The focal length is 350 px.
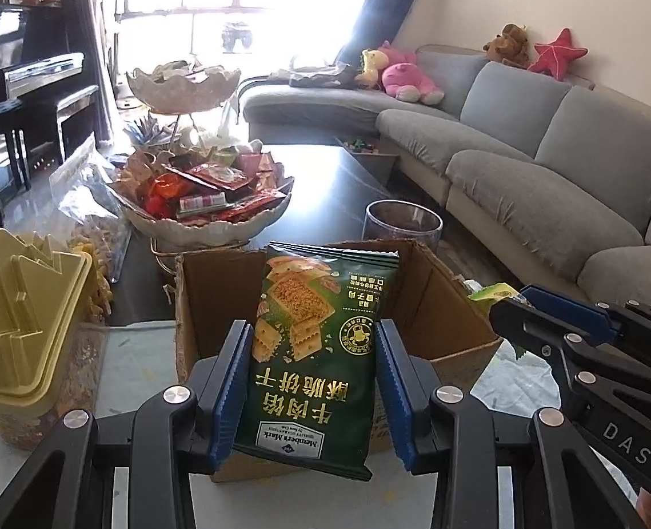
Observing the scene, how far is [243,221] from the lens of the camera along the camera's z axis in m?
0.47

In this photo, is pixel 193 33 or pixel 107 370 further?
pixel 193 33

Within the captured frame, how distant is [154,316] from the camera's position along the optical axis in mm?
417

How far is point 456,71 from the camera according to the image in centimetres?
200.9

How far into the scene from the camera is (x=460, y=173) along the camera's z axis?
1226 millimetres

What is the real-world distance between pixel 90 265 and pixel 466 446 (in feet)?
1.28

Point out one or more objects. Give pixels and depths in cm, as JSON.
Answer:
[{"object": "yellow-lidded jar", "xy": [19, 331], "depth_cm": 20.4}, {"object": "green cracker bag", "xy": [316, 354], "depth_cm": 11.6}]

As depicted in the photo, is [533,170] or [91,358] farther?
[533,170]

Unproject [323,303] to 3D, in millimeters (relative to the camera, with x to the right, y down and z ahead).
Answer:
(-1, 14, 126)

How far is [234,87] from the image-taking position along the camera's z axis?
499mm

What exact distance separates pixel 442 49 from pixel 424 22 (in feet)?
1.22

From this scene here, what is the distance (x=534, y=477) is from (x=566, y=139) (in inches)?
68.98

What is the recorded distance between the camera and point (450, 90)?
203.5 centimetres

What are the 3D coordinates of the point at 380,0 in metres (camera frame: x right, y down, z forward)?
(0.453, -2.034, 2.149)

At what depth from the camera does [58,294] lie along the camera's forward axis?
26.3 centimetres

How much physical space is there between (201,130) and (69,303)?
49.6cm

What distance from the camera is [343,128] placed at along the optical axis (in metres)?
1.85

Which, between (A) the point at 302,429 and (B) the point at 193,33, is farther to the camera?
(B) the point at 193,33
